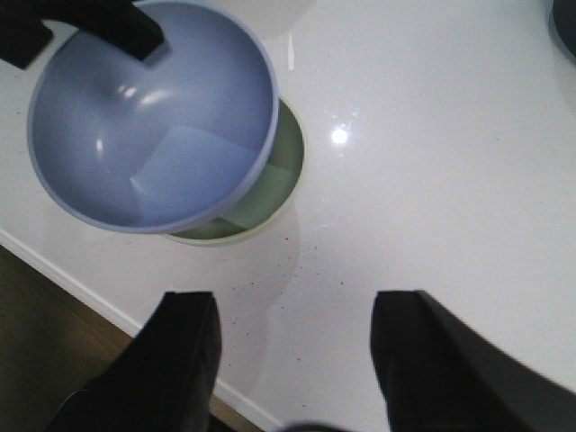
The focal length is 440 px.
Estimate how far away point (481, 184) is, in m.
0.356
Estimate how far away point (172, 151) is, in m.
0.289
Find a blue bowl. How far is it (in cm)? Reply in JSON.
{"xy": [152, 116], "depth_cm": 29.4}
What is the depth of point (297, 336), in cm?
31.5
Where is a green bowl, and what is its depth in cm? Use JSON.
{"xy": [270, 193], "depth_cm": 32.8}
